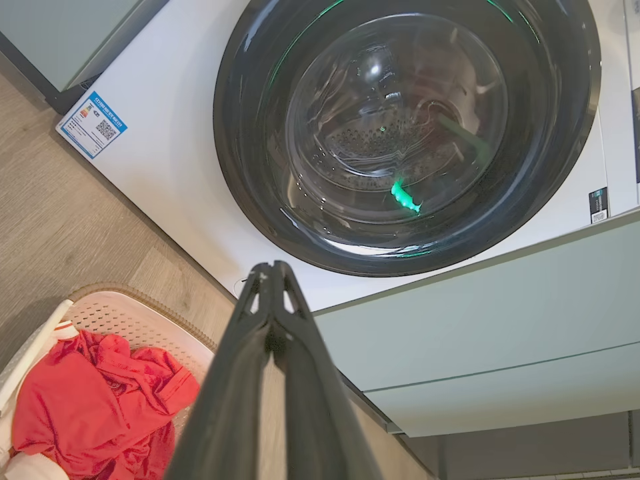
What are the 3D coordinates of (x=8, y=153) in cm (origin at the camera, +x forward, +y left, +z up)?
(43.4, 47.7, 13.4)

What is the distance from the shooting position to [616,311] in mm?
740

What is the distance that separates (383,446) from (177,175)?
3.962ft

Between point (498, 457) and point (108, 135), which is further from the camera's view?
point (498, 457)

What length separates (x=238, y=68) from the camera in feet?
1.27

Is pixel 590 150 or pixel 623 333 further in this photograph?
pixel 623 333

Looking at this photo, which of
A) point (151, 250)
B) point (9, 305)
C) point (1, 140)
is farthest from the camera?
point (151, 250)

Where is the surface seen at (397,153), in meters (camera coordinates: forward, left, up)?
(0.509, -0.115, 0.131)

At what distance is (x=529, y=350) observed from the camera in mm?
862

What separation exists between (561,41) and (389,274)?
0.39m

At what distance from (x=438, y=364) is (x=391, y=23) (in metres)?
0.83

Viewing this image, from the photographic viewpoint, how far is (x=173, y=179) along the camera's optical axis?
53.4 centimetres

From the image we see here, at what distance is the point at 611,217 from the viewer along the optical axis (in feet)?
1.84

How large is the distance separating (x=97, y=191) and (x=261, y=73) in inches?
15.14

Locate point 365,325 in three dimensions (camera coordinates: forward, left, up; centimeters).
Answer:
(81.1, -10.7, -20.4)

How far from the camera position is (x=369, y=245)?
57.8 centimetres

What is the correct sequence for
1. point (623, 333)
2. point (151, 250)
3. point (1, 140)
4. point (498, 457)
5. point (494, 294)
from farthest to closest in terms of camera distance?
1. point (498, 457)
2. point (623, 333)
3. point (494, 294)
4. point (151, 250)
5. point (1, 140)

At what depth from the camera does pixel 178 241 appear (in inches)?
25.14

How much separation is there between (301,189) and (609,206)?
478mm

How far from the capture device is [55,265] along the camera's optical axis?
44.3 centimetres

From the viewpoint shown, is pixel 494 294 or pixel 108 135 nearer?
pixel 108 135

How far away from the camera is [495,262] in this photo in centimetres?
64.5

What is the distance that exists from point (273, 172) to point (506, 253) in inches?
17.56
